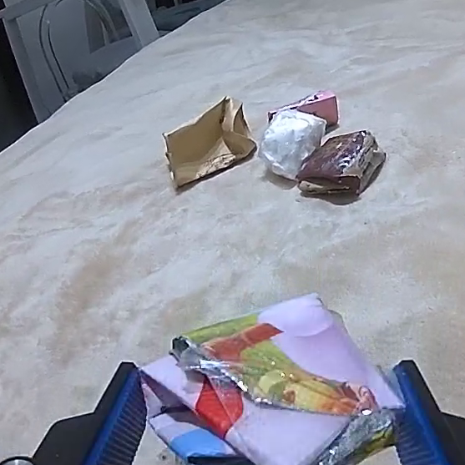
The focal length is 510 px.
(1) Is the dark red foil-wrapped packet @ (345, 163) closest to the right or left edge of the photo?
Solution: Right
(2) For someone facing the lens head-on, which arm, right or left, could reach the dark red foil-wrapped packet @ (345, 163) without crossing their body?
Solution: Left
